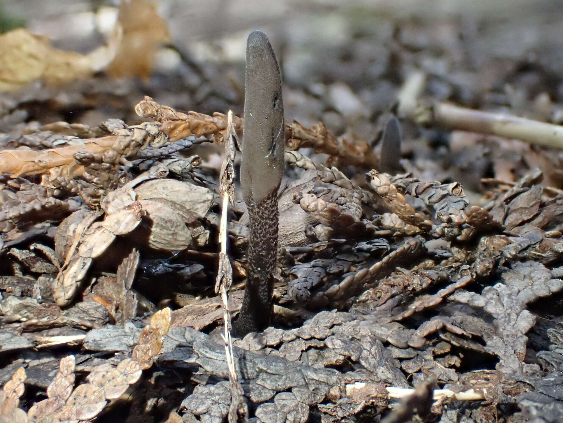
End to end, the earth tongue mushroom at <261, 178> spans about 3.7 cm.
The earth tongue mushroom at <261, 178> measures 0.5 cm across.
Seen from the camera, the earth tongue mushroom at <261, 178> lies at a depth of 6.6 cm.
